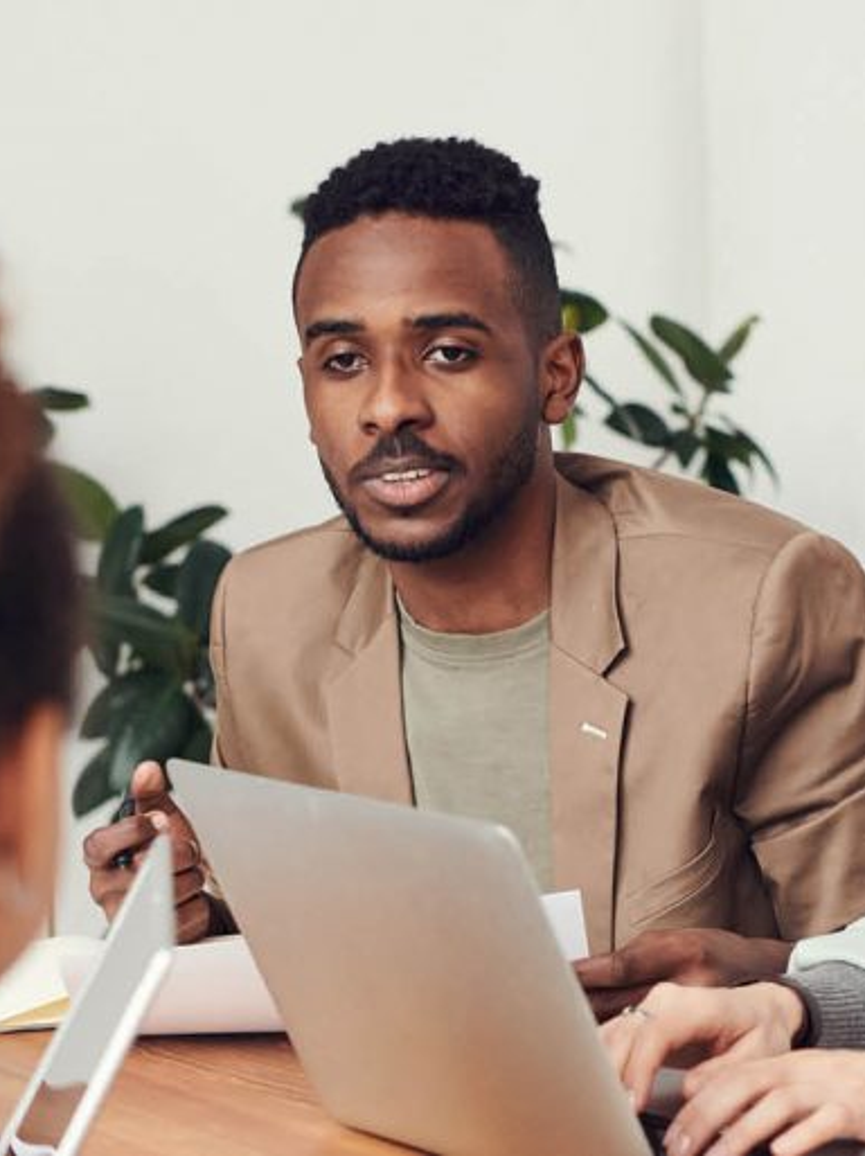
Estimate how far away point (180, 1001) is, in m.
1.88
